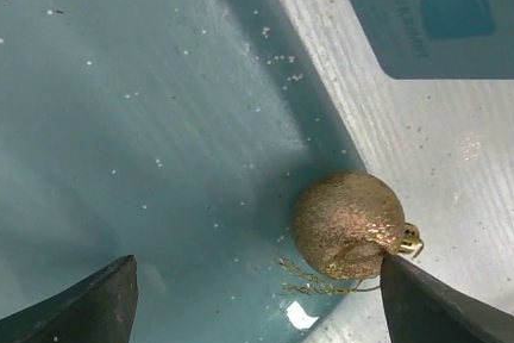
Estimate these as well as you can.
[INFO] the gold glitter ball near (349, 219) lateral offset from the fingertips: Right 2.9 centimetres.
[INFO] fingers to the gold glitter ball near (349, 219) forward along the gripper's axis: 1.1 centimetres.
